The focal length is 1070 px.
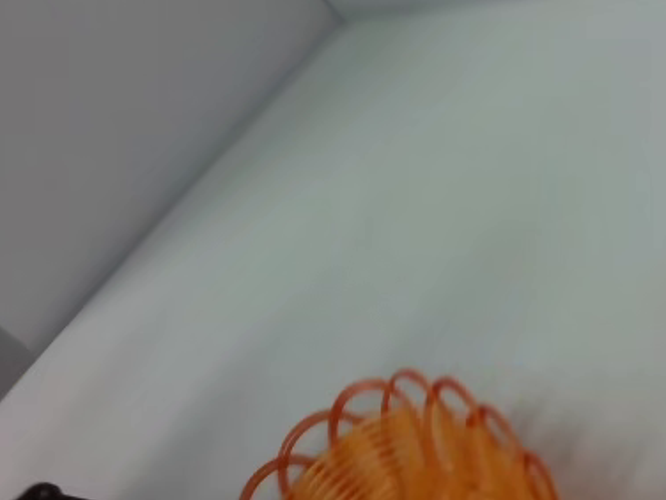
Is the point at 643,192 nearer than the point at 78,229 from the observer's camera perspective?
Yes

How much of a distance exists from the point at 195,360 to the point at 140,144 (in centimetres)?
29.8

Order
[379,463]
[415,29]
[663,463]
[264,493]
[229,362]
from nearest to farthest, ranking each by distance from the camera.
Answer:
[663,463]
[379,463]
[264,493]
[229,362]
[415,29]

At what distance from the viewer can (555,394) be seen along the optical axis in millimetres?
420

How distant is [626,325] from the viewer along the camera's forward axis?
0.42 m

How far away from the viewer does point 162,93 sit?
0.92m

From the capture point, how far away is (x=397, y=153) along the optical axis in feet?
2.29

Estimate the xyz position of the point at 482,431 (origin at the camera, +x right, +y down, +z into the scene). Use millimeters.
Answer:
(54, 65, 385)

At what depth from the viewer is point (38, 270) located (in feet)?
2.94

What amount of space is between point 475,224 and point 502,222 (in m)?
0.02

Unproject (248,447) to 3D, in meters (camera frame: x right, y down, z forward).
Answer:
(-0.042, 0.100, 0.554)

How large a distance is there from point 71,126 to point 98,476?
13.43 inches

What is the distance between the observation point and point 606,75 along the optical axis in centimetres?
58.5

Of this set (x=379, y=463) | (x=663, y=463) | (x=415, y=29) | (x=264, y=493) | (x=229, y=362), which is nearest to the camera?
(x=663, y=463)

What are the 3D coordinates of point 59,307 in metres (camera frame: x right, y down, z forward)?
(-0.223, 0.047, 0.907)

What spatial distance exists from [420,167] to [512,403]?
0.826 feet

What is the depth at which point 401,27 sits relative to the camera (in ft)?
2.90

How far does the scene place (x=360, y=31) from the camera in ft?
3.11

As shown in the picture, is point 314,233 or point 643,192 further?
point 314,233

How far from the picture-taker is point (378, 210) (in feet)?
2.14

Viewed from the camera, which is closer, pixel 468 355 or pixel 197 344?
pixel 468 355

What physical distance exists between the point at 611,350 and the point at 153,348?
39.5 cm

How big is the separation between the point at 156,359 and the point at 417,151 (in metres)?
0.22
